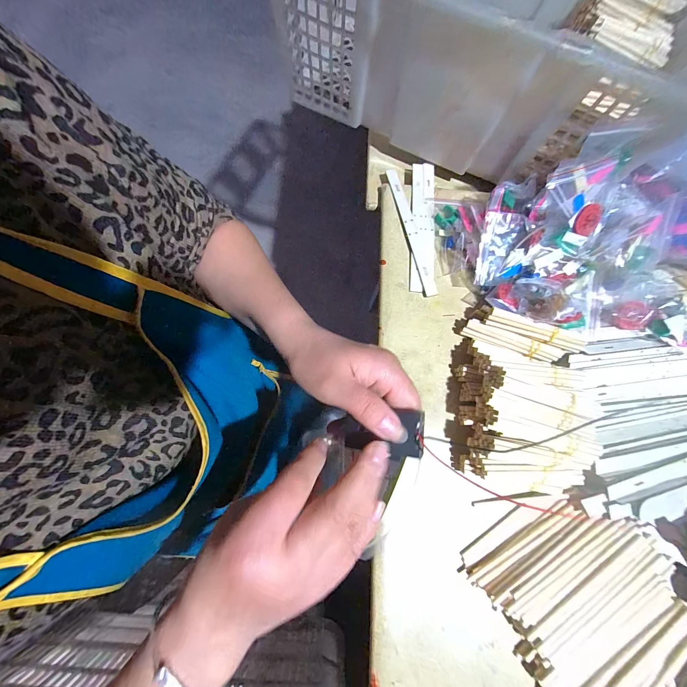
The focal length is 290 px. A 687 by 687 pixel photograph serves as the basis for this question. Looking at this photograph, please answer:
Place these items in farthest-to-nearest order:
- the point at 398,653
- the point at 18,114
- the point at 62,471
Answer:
the point at 398,653
the point at 62,471
the point at 18,114

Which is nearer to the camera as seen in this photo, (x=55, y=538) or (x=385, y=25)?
(x=55, y=538)

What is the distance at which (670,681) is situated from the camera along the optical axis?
0.259 meters

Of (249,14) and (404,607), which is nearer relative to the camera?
(404,607)

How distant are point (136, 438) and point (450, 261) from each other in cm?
38.6

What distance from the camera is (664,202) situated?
311 mm

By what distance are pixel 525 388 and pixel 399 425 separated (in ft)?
0.533

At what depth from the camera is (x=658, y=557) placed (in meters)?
0.285

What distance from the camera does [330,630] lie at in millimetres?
595

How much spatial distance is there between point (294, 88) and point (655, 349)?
553mm

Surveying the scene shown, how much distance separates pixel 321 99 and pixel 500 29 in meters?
0.228

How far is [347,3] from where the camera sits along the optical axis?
0.933 ft

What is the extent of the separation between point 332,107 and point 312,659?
893 mm

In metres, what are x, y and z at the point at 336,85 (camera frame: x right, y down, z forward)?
(-0.008, -0.330, 0.373)

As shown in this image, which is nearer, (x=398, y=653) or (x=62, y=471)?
(x=62, y=471)

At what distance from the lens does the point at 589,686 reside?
258 millimetres

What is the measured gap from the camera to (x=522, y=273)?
1.111 ft

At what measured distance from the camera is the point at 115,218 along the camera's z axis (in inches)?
7.43

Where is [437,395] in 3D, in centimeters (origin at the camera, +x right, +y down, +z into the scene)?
(11.0, 6.1, 34.2)

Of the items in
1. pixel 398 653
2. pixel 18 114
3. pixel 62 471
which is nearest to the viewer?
pixel 18 114

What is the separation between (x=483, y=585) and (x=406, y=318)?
11.13 inches

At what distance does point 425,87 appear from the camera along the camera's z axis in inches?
13.39

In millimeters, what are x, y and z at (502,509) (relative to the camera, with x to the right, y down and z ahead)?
(170, 177, 311)
